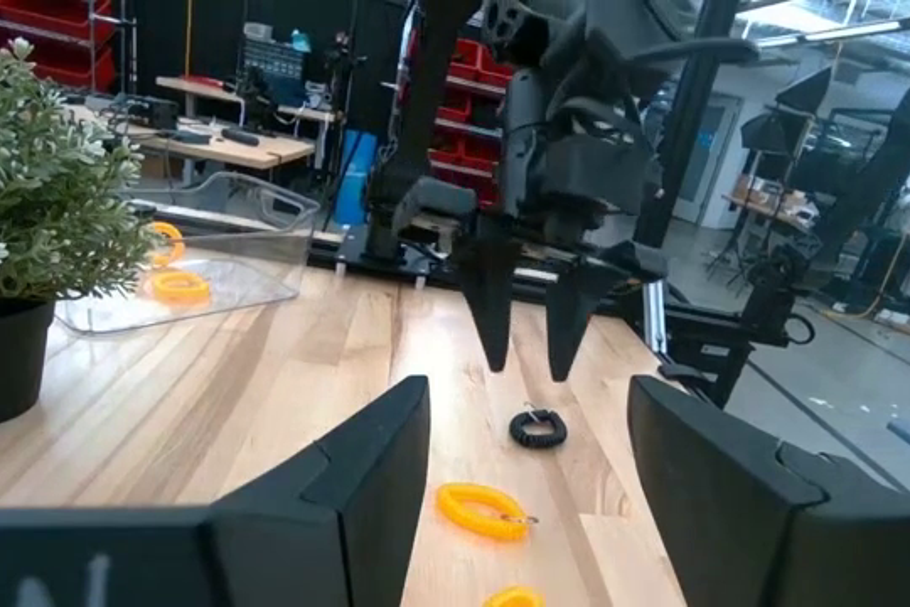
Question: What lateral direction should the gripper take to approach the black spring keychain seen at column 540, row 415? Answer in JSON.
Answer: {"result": "right"}

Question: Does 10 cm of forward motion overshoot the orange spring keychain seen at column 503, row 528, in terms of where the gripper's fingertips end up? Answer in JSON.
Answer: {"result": false}

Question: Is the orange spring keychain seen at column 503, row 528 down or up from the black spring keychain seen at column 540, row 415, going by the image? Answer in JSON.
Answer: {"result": "down"}

